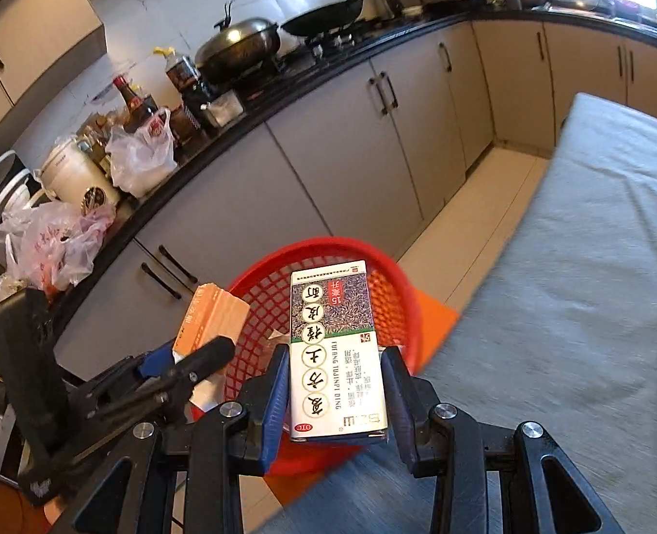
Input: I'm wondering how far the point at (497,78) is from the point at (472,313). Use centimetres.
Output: 146.2 centimeters.
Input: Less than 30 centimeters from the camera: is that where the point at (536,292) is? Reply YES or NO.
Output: YES.
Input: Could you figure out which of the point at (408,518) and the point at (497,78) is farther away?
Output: The point at (497,78).
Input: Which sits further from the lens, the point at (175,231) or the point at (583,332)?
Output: The point at (175,231).
